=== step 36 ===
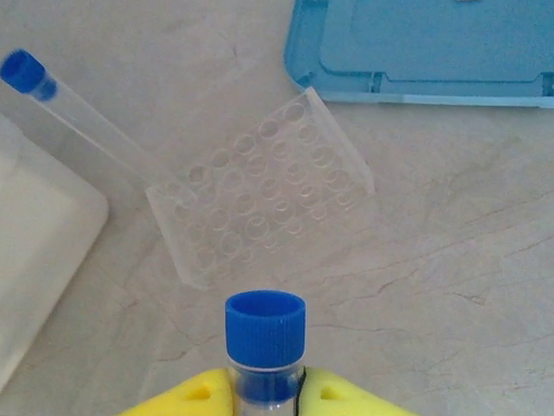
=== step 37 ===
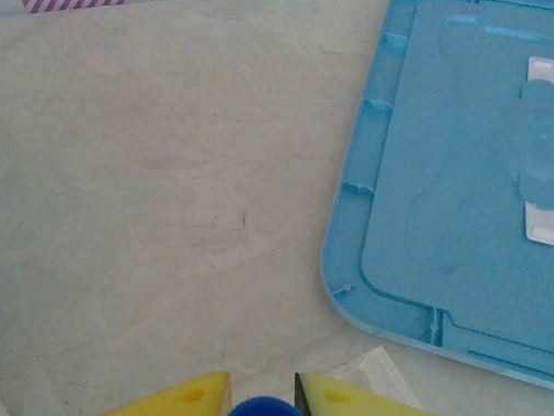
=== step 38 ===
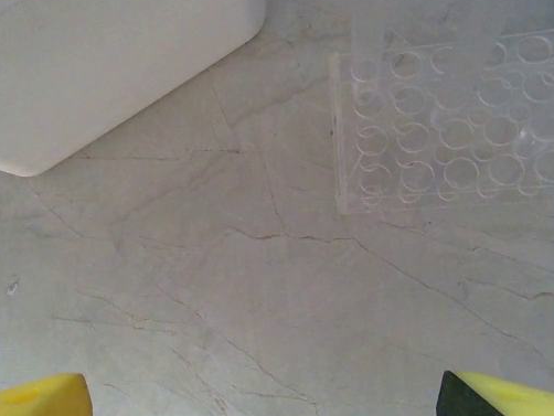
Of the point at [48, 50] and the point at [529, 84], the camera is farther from the point at [529, 84].
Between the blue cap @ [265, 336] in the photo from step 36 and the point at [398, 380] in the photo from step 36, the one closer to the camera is the blue cap @ [265, 336] in the photo from step 36.
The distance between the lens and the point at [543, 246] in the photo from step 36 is 0.251 m.
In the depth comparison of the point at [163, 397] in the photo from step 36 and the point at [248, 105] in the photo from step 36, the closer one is the point at [163, 397] in the photo from step 36.
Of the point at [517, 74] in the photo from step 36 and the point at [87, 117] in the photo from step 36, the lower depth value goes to the point at [87, 117] in the photo from step 36.
